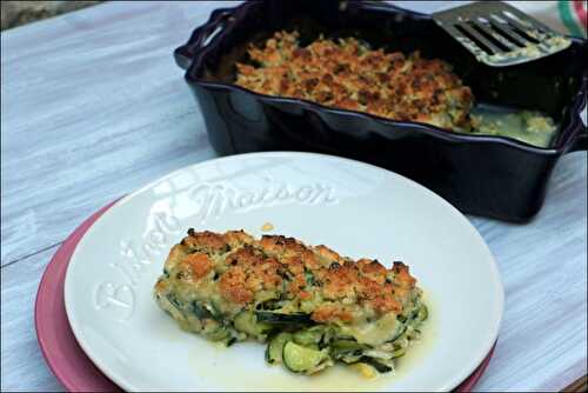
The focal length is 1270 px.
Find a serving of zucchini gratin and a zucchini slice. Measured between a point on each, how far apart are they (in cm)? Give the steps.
Serving of zucchini gratin: at (291, 300), depth ≈ 73.0 cm
Zucchini slice: at (284, 318), depth ≈ 72.4 cm
Gap across the image ≈ 1.0 cm
Depth gap = 73.0 - 72.4 = 0.6 cm
Straight-line distance = √(gap across the image² + depth gap²) = √(1.0² + 0.6²) = 1.2 cm
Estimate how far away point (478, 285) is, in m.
0.77
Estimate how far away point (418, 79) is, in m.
0.94
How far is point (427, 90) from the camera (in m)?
0.93
